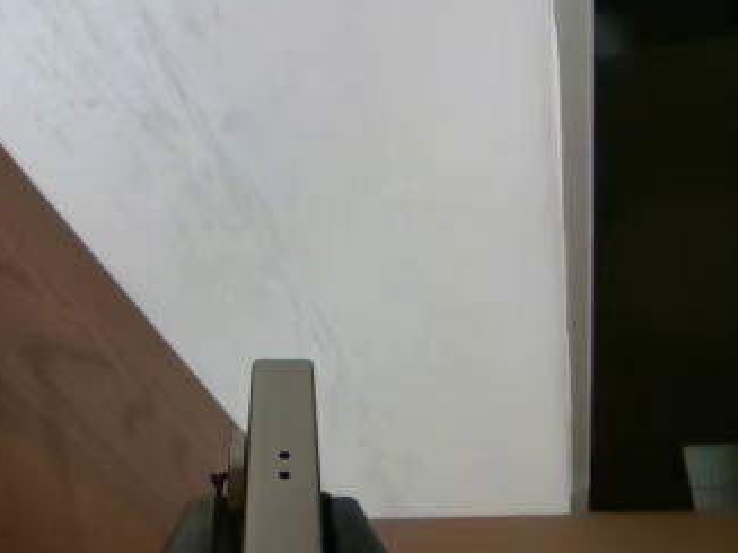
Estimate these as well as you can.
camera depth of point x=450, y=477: 93.0 centimetres
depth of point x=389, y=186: 50.7 centimetres
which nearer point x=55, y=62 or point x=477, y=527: point x=55, y=62
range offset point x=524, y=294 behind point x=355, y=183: 10.4 centimetres
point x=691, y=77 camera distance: 140.0 centimetres
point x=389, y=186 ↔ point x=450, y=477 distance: 53.3 centimetres
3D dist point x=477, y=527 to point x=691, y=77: 91.5 centimetres
